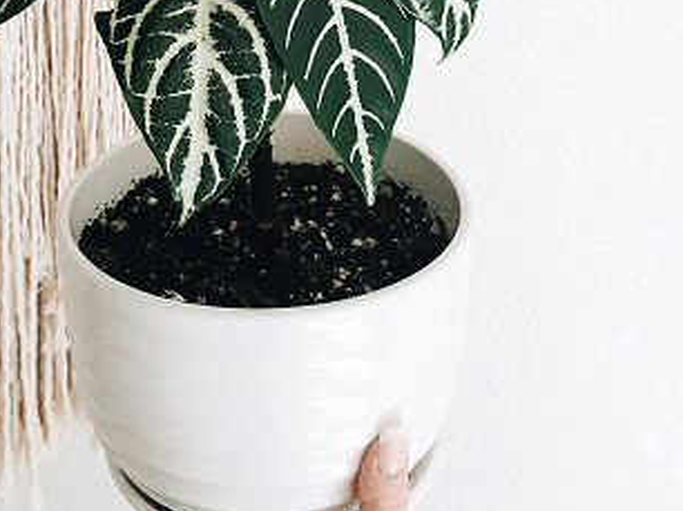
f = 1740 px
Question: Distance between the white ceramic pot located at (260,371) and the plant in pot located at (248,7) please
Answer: Somewhere around 5.3 inches.

